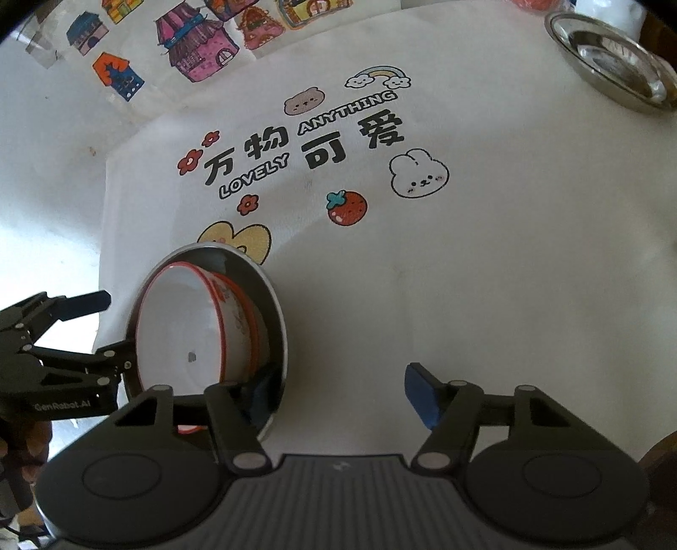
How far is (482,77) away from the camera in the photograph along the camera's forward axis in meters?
0.204

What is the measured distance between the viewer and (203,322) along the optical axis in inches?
5.81

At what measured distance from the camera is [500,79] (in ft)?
0.651

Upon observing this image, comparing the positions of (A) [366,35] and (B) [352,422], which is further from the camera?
(A) [366,35]

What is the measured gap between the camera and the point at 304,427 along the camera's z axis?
177 millimetres

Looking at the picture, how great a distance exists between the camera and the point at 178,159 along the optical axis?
27.3 cm

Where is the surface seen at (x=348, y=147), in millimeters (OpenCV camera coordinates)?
(5, -109, 217)

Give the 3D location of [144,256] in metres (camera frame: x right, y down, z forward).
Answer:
(-0.185, -0.036, 0.252)

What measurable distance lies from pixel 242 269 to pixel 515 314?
149mm

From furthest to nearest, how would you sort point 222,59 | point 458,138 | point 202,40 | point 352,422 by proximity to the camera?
point 222,59, point 202,40, point 458,138, point 352,422

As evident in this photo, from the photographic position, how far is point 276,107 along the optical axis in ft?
0.829

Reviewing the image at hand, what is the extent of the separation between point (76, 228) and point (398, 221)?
59.1 cm

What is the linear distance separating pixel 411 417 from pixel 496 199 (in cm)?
14.4

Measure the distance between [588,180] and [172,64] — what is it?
432mm

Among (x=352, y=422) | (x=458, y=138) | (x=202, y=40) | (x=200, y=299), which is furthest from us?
(x=202, y=40)

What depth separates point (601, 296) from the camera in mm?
143

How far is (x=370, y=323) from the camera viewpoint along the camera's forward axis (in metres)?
0.182

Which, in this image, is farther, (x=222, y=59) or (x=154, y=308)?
(x=222, y=59)

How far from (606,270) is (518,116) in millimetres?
133

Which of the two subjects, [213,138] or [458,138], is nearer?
[458,138]

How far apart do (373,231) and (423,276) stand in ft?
0.143

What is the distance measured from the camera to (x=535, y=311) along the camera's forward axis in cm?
15.6

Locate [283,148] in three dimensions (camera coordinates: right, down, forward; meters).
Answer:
(-0.048, -0.120, 0.235)
